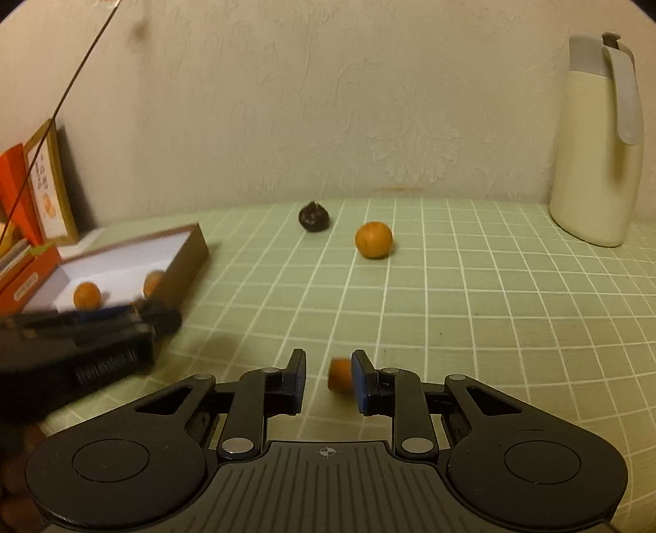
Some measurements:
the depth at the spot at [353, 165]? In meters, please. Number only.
0.450
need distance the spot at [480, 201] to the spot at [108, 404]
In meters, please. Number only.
0.521
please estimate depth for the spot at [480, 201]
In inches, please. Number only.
16.0
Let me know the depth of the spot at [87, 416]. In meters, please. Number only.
0.195
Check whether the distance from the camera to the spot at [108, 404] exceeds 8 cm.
Yes
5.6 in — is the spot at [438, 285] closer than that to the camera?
No
